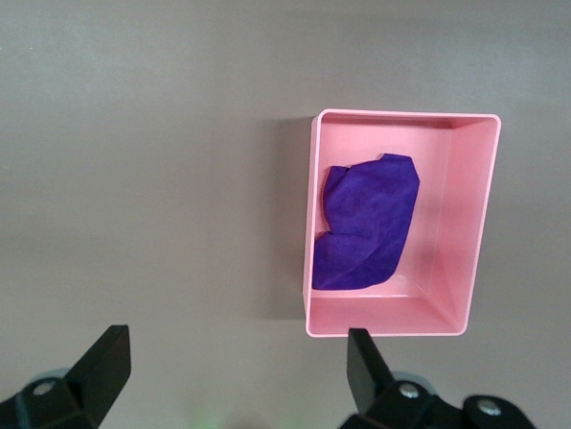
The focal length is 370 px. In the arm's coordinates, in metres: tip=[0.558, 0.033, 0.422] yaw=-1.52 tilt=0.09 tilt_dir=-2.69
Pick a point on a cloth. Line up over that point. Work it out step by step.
Cloth: at (370, 196)
Spot straight below the gripper: (247, 183)
Offset right in the image ≈ 0.187 m
Offset up in the image ≈ -0.019 m
Image right, in the arm's axes = (cos(yaw), sin(yaw)) = (cos(-1.52), sin(-1.52)) = (0.051, -0.999)
Image up, in the arm's axes = (-sin(yaw), cos(yaw)) = (0.999, 0.051)
Move = offset right · image right + offset up · image up = 0.187 · (0.051, -0.999) + (-0.019) · (0.999, 0.051) = (-0.009, -0.188) m
Goal = tip + move = (0.558, 0.033) + (-0.009, -0.188) = (0.549, -0.155) m
Distance to move = √((-0.009)² + (-0.188)²) = 0.188 m
Already lined up (within 0.02 m)? 0.188 ≥ 0.02, so no
